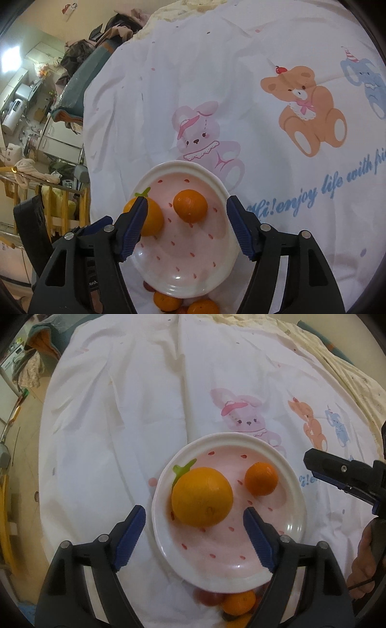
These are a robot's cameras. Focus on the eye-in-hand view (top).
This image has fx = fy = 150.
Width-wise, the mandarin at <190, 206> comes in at 3.9 centimeters.
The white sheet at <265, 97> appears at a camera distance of 16.6 centimeters.
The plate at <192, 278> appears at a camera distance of 15.6 centimeters.
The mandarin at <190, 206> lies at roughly 16.5 centimeters from the camera.
